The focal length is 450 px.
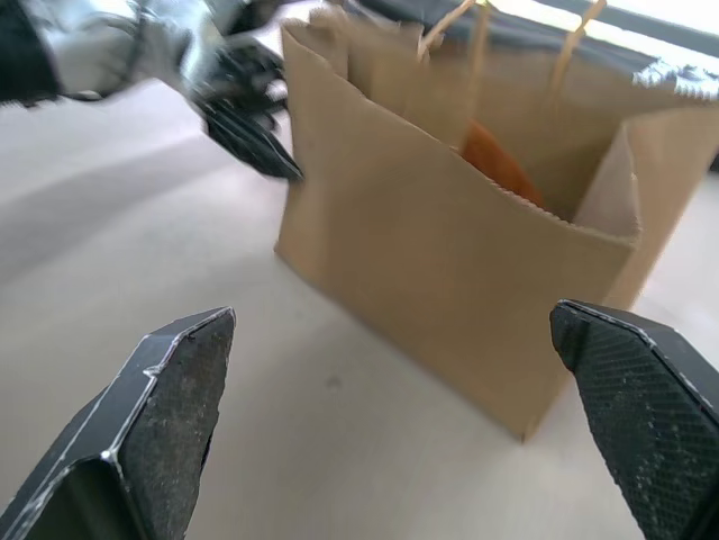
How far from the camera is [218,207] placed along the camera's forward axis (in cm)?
34.6

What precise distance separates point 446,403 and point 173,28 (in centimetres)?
29.6

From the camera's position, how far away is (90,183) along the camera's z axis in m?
0.36

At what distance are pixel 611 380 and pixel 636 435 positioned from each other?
1.0 cm

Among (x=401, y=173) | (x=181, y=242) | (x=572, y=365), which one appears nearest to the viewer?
(x=572, y=365)

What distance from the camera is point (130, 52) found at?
299 mm

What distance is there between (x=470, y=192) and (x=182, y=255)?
0.21 m

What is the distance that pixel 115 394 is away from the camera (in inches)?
2.52

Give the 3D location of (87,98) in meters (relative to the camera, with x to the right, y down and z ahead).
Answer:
(-0.190, -0.123, 0.312)

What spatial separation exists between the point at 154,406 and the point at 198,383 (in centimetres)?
1.6

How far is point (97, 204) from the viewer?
34.0 cm

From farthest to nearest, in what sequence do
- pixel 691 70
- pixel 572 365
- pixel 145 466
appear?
pixel 691 70 → pixel 572 365 → pixel 145 466

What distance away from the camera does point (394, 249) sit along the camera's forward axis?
230 millimetres

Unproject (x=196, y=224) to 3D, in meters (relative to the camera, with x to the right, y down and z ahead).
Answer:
(-0.118, -0.035, 0.331)

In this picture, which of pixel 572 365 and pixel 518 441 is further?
pixel 518 441

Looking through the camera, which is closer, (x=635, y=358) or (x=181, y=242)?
(x=635, y=358)

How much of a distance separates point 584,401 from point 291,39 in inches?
8.23

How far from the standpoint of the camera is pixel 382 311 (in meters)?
0.26

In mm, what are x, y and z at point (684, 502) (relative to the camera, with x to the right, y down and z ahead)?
(47, 33, 63)

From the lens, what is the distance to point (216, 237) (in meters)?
0.32

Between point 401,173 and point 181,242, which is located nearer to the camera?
point 401,173

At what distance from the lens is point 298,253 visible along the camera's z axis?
0.30m
